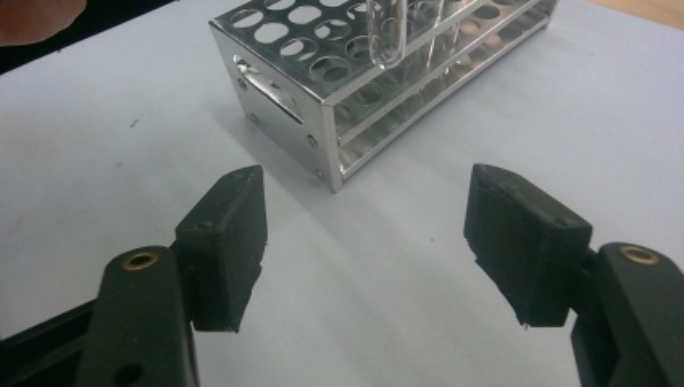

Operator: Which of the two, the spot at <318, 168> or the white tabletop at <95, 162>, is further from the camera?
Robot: white tabletop at <95, 162>
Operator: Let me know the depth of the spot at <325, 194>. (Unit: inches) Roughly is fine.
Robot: 8
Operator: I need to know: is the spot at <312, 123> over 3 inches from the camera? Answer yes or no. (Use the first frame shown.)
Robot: Yes.
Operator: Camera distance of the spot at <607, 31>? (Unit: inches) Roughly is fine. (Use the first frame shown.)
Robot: 11
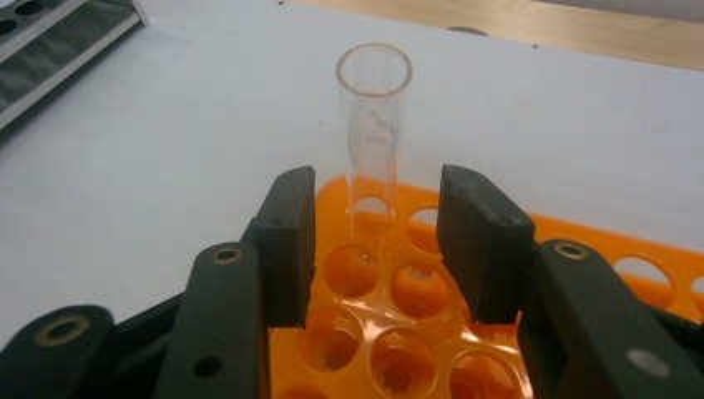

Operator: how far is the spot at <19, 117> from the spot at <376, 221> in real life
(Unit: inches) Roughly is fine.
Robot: 10
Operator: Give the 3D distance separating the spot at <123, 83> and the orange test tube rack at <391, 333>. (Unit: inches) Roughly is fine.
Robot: 10
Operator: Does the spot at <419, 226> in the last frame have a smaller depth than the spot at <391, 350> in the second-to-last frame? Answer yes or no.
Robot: Yes.
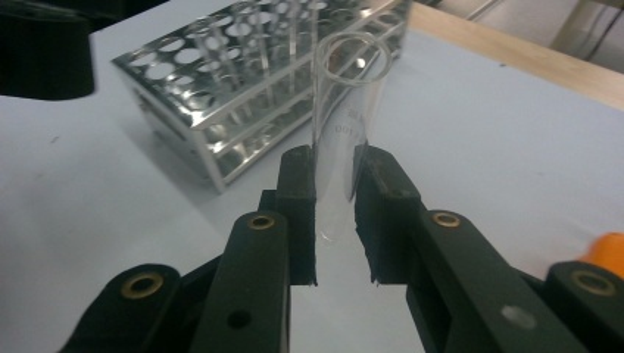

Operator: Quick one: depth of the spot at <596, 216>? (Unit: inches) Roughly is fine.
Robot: 9
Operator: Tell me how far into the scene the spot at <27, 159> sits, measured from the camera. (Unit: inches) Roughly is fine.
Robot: 11
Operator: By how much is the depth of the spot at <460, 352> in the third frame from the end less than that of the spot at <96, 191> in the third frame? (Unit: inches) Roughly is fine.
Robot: 3
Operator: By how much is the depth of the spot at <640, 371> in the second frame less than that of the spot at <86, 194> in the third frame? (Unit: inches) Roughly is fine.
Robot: 8
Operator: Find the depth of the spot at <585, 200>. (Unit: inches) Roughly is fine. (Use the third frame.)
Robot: 9
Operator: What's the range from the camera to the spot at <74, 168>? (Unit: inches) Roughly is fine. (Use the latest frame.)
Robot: 10
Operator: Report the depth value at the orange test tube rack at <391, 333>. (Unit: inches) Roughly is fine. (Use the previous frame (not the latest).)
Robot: 4
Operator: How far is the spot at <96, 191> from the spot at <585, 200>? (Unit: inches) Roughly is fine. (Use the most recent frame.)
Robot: 15
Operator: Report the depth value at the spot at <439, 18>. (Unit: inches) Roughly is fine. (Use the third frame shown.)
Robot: 17
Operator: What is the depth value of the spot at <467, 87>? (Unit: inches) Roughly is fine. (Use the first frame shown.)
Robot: 10
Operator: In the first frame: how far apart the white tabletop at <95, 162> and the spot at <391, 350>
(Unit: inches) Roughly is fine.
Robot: 9
